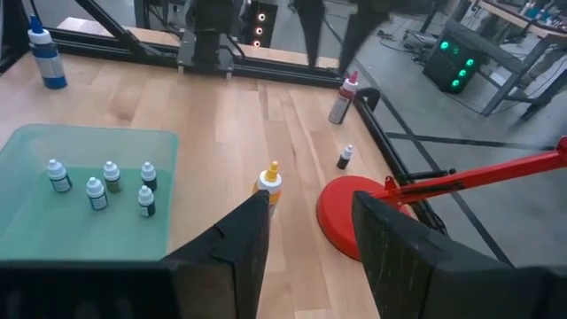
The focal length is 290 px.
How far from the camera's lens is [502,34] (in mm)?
3420

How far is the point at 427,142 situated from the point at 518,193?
2.490 feet

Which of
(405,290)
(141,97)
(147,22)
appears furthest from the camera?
(147,22)

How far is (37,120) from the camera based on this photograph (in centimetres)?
45.2

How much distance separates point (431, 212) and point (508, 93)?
367.4 centimetres

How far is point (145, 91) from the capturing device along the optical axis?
1.881ft

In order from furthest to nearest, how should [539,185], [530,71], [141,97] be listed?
1. [530,71]
2. [539,185]
3. [141,97]

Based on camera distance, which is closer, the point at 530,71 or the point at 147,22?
the point at 147,22

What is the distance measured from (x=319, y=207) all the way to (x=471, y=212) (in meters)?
1.907

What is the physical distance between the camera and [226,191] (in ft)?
1.430

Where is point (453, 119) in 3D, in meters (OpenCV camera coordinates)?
(1.775, -0.415, 2.976)

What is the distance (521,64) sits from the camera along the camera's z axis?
3.058 meters

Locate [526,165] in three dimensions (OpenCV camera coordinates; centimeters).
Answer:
(27.9, 0.7, 32.6)

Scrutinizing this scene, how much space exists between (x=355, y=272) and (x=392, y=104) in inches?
110.09

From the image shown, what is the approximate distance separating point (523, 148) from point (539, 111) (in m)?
1.282

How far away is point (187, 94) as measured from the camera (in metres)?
0.599

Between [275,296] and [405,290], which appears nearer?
[405,290]

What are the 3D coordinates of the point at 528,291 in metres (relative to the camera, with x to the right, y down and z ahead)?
(0.031, 0.017, 0.037)

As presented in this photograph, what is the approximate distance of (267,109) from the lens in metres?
0.625

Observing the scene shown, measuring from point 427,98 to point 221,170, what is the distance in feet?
10.926

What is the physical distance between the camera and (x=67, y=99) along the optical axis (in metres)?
0.503

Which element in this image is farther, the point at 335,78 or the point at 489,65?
the point at 489,65

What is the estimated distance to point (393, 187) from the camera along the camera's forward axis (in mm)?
387
